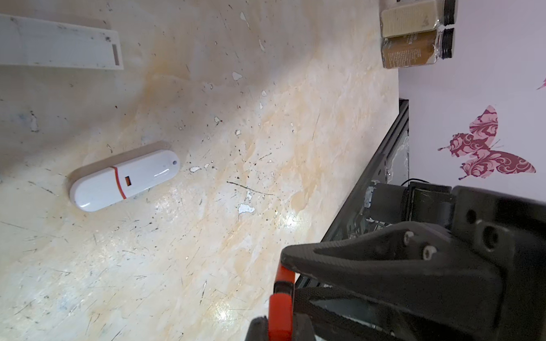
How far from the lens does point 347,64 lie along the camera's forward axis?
0.381 metres

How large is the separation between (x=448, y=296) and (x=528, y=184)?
2.444 feet

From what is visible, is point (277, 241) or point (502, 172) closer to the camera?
point (277, 241)

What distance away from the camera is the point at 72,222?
0.140 meters

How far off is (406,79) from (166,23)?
2.047 feet

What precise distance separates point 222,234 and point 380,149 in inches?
16.52

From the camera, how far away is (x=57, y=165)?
13.2cm

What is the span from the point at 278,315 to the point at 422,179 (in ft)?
2.586

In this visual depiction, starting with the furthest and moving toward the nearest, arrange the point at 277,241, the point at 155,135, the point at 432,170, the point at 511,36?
the point at 432,170, the point at 511,36, the point at 277,241, the point at 155,135

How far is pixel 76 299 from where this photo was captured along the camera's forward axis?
0.144m

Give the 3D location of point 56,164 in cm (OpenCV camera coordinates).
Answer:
(-10.3, -0.2, 13.2)

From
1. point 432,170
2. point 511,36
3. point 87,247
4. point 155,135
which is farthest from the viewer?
point 432,170

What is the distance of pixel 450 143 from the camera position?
0.670 m

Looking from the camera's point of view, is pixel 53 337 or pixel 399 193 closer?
pixel 53 337

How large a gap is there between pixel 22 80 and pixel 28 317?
0.102 meters

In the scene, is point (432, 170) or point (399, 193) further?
point (432, 170)

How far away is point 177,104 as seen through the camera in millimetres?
181

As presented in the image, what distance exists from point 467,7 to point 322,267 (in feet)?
2.074

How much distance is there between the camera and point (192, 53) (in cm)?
18.6

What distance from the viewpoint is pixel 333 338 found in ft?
0.365

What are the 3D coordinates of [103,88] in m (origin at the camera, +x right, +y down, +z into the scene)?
(-0.088, -0.040, 0.145)

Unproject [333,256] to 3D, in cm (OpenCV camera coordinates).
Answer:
(3.0, 4.0, 13.4)

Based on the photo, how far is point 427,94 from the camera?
0.643 m
